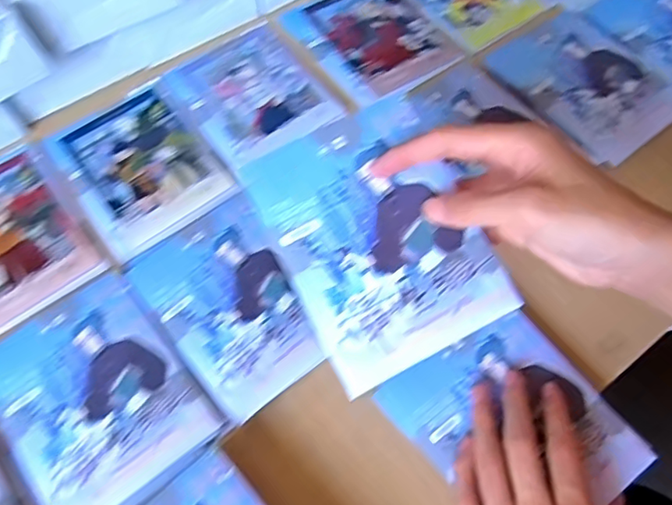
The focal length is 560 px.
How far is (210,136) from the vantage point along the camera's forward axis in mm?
474

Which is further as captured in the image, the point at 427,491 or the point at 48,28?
the point at 48,28

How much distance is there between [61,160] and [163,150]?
8.0 cm

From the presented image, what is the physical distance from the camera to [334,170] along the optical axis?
1.060ft

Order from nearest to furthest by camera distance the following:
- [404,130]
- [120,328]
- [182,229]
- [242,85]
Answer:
[404,130]
[120,328]
[182,229]
[242,85]

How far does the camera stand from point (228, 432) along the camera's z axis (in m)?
0.366

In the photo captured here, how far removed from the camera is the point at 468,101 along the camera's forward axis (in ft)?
1.546

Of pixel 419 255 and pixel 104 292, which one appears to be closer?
pixel 419 255

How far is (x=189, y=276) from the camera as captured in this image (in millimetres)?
412

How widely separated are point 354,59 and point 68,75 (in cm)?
23.8

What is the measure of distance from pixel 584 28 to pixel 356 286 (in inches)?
14.14

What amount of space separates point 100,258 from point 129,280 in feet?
0.105

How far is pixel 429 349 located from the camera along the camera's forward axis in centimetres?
30.9

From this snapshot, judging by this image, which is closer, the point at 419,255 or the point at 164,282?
the point at 419,255

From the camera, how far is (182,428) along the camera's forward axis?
1.199 feet

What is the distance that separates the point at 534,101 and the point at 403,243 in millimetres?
237

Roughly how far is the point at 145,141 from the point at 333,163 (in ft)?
0.717

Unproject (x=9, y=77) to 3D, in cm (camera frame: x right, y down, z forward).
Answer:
(-23.3, -12.5, 42.2)

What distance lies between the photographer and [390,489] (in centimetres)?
35.4

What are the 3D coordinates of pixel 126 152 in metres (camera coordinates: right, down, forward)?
(-0.169, -0.081, 0.471)

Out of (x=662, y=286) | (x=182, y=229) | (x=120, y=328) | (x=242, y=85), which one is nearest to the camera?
(x=662, y=286)

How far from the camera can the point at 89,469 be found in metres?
0.358

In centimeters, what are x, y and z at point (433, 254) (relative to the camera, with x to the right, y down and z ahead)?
(5.5, 0.1, 31.7)
